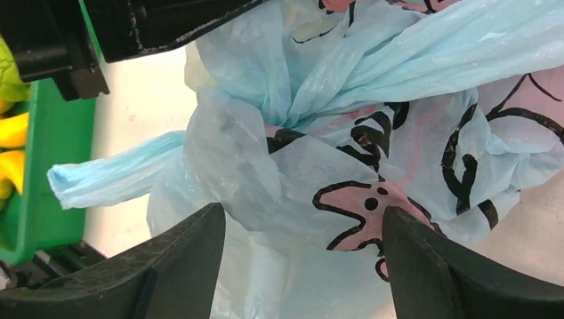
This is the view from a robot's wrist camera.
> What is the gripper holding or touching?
a thin plastic bag
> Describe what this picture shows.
A crumpled pale blue plastic bag with pink and black printing lies on a light surface by two dark gripper fingers, with a green tray of yellow and green items at the left.
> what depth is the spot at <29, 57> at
roughly 3.4 inches
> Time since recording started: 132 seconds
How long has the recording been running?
The recording has been running for 132 seconds.
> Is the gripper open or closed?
open
